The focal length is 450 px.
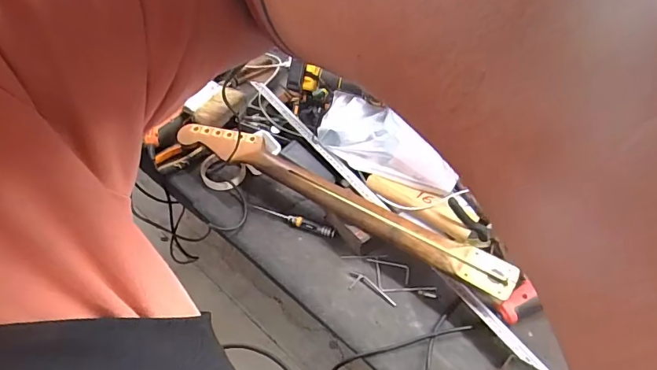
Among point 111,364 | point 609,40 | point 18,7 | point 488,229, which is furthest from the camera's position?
point 488,229

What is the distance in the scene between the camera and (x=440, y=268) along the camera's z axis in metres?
0.694

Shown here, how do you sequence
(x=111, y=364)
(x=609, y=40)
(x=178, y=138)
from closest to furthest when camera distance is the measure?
(x=111, y=364) → (x=609, y=40) → (x=178, y=138)

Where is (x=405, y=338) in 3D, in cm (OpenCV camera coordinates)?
(11.9, 23.5, 69.1)

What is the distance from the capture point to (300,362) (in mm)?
1402

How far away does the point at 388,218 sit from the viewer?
74.0cm

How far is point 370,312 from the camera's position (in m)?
0.725

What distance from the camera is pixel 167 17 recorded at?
0.628 ft

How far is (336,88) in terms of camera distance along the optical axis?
87.8 centimetres

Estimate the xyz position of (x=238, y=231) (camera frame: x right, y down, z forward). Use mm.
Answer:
(-164, 85, 821)

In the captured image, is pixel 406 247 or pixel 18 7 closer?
pixel 18 7

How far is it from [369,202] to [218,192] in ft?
1.001

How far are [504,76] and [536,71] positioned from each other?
2.5 centimetres

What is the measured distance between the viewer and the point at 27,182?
0.550 feet

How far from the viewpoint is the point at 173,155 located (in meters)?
0.905

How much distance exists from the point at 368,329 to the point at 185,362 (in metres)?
0.506

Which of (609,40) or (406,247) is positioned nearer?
(609,40)

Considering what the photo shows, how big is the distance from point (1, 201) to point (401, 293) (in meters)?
0.652

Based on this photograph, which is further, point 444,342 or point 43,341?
point 444,342

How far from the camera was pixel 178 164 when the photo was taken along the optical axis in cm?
90.3

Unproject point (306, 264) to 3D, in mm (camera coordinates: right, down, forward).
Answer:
(-39, 138, 778)

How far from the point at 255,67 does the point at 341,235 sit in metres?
0.483

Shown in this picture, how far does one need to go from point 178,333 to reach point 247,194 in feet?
2.094
